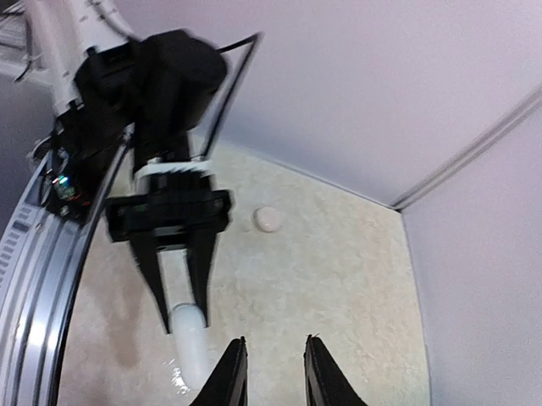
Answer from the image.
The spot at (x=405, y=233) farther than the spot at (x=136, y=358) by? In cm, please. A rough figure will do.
43
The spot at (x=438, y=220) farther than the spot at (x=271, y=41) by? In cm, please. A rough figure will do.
23
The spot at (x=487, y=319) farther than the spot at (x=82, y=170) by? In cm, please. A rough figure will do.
10
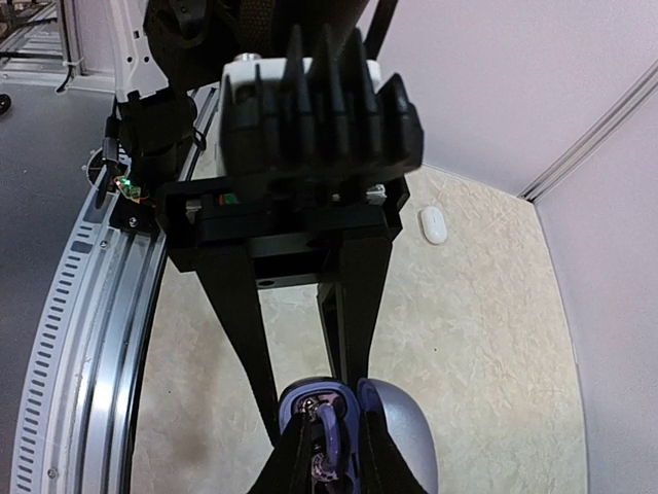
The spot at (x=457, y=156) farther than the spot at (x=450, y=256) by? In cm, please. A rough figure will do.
14
